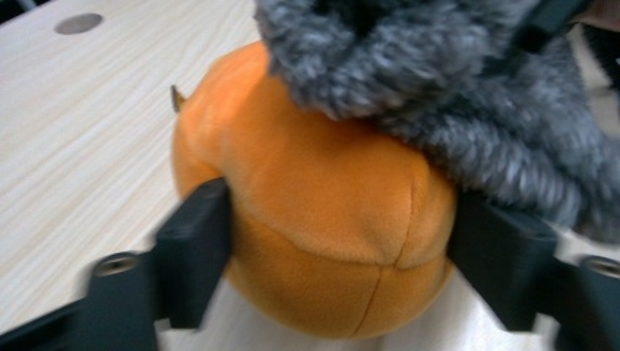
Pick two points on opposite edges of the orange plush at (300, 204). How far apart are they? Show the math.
Actual size ~ 9.3 cm
Opposite edges: (179, 121), (434, 296)
Size in pixels = sqrt((434 - 179)**2 + (296 - 121)**2) = 309 px
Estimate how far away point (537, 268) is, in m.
0.065
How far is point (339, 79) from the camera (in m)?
0.063
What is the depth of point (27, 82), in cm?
28.6
